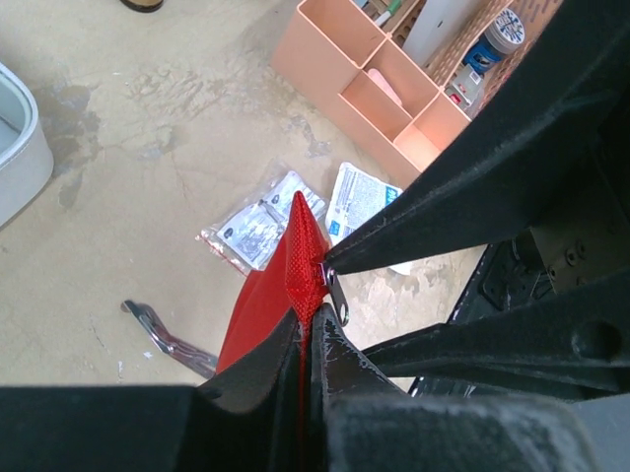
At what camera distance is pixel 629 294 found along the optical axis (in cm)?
7.8

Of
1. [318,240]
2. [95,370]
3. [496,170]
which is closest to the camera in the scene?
[496,170]

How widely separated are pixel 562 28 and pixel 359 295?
0.377m

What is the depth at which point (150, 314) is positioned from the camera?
1.201 feet

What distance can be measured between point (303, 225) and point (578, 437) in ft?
0.358

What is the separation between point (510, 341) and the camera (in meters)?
0.098

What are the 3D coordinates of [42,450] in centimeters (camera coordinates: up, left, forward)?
(-1.6, 2.0, 3.2)

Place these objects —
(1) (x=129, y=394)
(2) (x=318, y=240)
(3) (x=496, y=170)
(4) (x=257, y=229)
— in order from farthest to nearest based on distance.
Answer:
(4) (x=257, y=229) > (2) (x=318, y=240) > (3) (x=496, y=170) > (1) (x=129, y=394)

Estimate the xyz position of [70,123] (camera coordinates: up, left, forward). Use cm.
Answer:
(9.9, 21.4, 38.1)

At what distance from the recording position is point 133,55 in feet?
1.377

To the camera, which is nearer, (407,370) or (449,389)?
(407,370)

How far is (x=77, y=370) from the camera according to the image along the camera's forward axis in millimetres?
336

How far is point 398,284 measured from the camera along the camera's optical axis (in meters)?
0.478

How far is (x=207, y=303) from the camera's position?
0.389 meters

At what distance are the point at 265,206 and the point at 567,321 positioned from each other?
1.179 ft

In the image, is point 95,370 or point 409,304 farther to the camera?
point 409,304

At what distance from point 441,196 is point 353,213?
1.102ft

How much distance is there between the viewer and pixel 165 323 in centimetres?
37.1

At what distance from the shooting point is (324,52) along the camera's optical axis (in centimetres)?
42.4

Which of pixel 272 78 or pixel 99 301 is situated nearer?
pixel 99 301

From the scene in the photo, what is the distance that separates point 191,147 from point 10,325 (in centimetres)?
21.1

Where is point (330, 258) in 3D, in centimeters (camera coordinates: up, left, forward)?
(-0.8, -0.5, 14.4)
